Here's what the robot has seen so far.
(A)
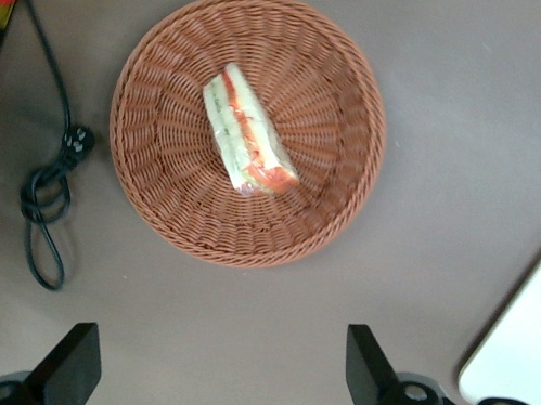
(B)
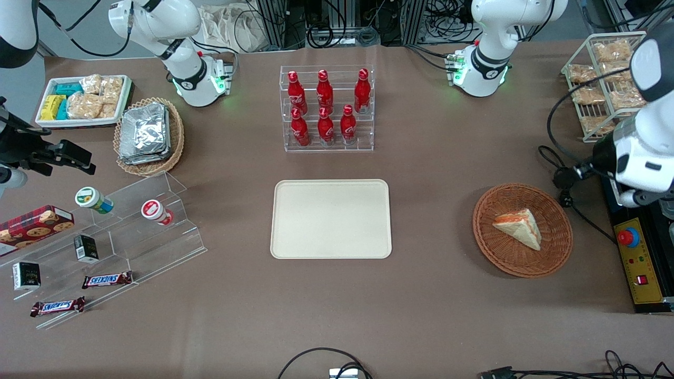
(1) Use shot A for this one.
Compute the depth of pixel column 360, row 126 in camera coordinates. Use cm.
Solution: 45.4
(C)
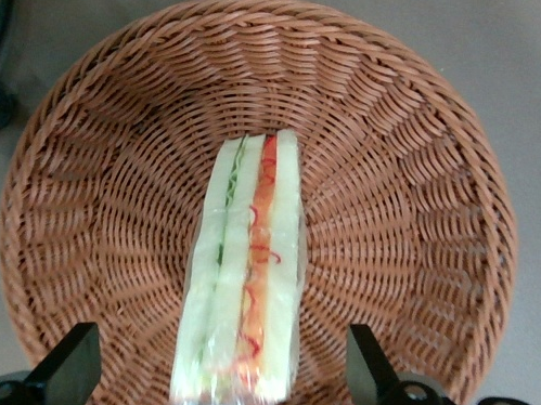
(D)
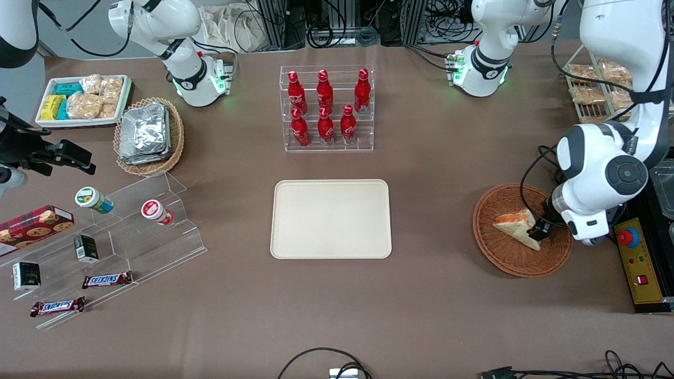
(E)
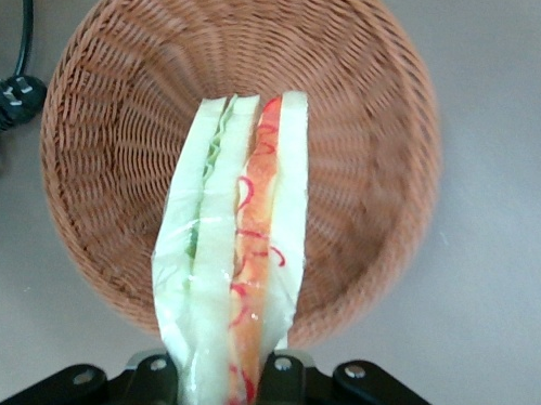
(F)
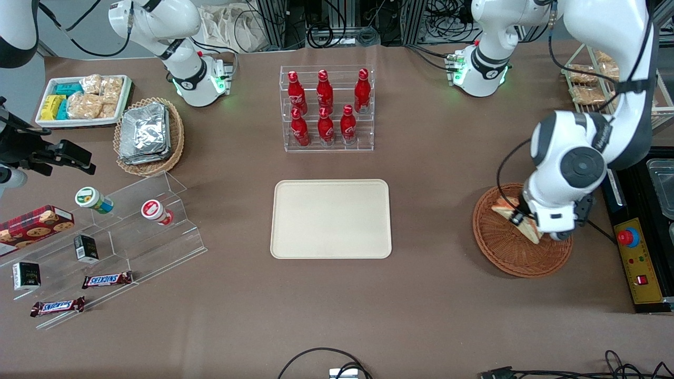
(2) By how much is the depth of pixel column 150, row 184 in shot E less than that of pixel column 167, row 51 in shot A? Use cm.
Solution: 9.1
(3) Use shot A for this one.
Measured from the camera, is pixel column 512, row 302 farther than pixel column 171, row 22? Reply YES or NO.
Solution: YES
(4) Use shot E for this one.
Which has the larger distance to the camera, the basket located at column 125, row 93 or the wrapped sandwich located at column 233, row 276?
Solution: basket
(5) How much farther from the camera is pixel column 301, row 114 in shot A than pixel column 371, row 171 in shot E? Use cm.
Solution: 15.7
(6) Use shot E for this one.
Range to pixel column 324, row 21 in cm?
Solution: 29.7
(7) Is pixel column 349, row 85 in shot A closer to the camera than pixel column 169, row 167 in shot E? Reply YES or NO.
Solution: NO
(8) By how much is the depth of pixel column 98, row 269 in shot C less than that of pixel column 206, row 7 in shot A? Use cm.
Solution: 12.6
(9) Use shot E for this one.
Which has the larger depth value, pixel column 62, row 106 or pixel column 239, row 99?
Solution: pixel column 62, row 106
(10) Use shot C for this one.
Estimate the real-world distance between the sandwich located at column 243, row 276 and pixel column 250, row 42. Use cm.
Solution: 13.0
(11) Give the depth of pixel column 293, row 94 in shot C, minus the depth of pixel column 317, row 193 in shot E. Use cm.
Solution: -6.6
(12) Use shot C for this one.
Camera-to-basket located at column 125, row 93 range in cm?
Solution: 24.8
